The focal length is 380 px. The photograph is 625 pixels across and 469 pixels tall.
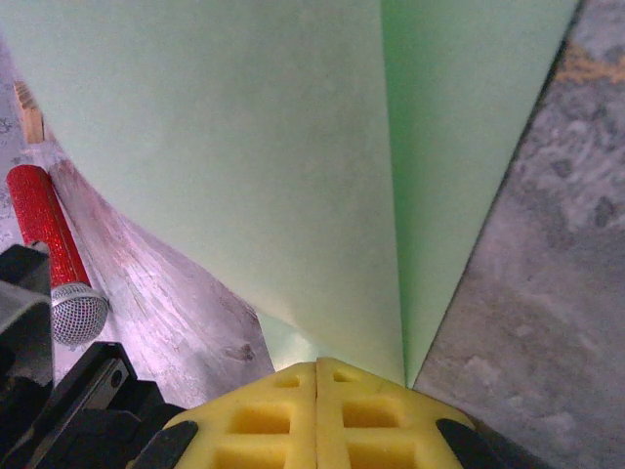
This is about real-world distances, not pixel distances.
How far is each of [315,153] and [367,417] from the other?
5.0 centimetres

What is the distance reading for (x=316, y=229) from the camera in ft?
0.245

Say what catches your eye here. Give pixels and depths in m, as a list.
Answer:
- paper (244,147): 0.079 m

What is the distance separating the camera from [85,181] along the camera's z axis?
0.902ft

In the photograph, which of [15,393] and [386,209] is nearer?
[386,209]

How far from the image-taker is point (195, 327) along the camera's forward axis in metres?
0.167

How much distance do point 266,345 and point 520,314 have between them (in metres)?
0.082

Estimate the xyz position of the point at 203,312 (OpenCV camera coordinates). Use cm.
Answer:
(-4.5, 3.1, 15.4)

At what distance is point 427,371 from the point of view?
0.231ft

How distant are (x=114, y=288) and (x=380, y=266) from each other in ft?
0.930

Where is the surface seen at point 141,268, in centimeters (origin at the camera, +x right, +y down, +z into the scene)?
(-9.7, 1.9, 21.4)

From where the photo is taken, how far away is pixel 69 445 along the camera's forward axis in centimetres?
10.7

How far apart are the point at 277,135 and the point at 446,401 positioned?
0.189 ft

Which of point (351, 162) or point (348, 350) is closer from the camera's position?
point (351, 162)

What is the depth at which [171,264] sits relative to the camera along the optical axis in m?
0.171

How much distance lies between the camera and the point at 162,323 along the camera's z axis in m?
0.209

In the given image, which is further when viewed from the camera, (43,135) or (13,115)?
(13,115)

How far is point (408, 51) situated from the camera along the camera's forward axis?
0.053 metres
